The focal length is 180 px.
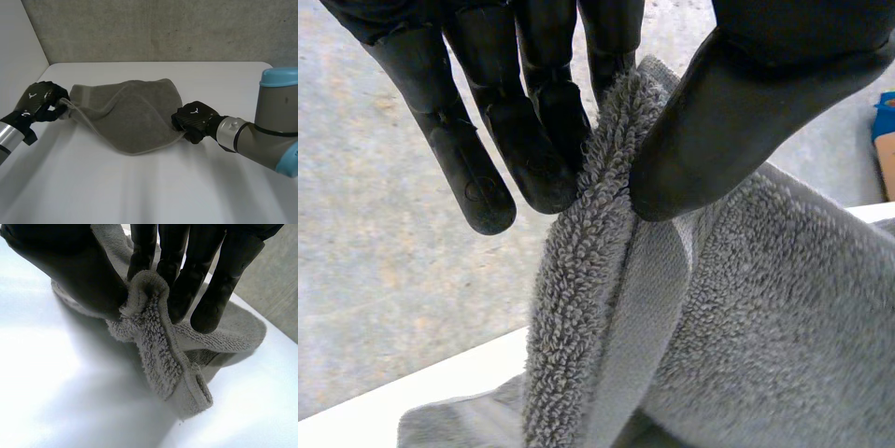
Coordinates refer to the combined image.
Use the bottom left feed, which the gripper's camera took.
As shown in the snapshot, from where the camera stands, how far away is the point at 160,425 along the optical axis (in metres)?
0.173

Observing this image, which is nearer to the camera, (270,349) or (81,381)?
(81,381)

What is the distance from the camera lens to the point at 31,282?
256 millimetres

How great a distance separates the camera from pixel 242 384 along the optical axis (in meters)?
0.270

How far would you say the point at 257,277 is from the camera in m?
0.600

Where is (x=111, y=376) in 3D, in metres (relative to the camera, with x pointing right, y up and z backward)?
(-0.038, -0.044, -0.193)

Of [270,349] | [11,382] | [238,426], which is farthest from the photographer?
[270,349]

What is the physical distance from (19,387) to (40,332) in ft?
0.219

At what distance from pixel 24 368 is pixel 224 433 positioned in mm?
213

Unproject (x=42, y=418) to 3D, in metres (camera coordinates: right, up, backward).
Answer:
(-0.085, -0.067, -0.147)

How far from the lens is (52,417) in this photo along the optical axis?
0.149 metres

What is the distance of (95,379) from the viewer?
0.184 m

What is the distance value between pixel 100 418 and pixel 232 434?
0.143 meters

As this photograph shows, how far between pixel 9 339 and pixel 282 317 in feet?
2.173

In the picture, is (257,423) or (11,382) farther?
(257,423)

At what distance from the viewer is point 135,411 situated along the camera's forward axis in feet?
0.574

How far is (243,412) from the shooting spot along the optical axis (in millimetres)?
228

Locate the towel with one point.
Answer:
[153, 336]
